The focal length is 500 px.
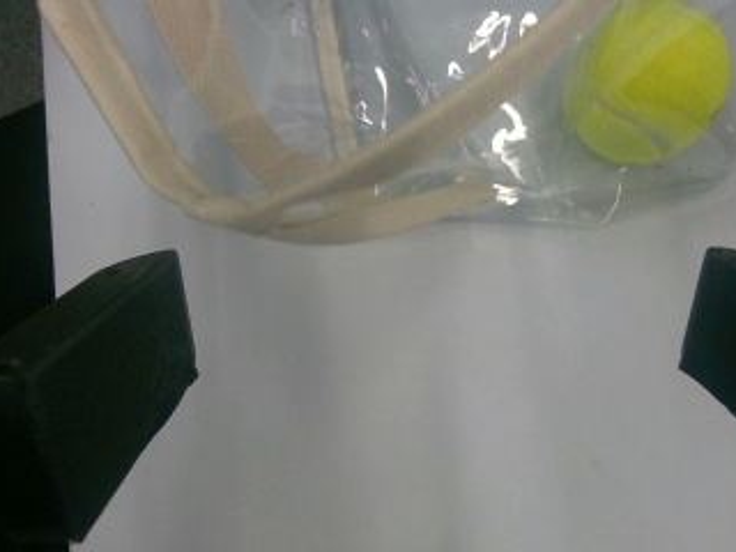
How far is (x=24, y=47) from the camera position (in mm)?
1051

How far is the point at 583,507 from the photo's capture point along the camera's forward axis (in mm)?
225

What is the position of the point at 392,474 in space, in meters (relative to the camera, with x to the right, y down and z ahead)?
(0.012, 0.093, 0.234)

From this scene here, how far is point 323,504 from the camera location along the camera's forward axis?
23.5cm

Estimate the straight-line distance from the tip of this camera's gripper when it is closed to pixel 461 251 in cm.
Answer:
13.6

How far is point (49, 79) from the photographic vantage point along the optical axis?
279 millimetres

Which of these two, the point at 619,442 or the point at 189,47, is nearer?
the point at 189,47

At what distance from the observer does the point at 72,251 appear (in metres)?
0.26

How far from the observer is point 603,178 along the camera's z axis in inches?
9.51

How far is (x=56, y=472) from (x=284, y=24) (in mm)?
257

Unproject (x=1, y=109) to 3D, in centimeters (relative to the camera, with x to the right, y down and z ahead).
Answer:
(-72.4, -33.1, 103.5)

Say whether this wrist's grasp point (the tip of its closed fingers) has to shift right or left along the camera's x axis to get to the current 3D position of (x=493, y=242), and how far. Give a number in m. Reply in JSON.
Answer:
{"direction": "right", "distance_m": 0.045}

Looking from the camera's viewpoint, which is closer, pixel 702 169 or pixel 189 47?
pixel 189 47

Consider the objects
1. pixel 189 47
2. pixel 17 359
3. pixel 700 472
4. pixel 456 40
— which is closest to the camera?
pixel 17 359

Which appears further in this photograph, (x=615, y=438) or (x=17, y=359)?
(x=615, y=438)

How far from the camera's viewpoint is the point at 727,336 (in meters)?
0.08

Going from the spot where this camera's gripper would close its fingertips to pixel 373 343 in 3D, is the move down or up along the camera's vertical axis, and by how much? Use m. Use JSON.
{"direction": "down", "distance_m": 0.026}

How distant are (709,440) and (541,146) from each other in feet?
0.53

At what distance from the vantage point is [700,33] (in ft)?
0.69

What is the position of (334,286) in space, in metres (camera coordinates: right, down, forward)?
(-0.016, 0.005, 0.247)

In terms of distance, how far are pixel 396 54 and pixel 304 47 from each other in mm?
48

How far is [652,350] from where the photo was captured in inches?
9.05

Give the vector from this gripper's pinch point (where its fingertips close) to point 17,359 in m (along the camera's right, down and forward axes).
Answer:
(-0.056, 0.003, -0.053)

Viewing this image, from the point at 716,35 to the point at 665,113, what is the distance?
0.04 m

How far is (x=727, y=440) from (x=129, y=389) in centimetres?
25.9

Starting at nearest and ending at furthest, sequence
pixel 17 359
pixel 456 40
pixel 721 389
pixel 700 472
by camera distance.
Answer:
pixel 17 359
pixel 721 389
pixel 700 472
pixel 456 40
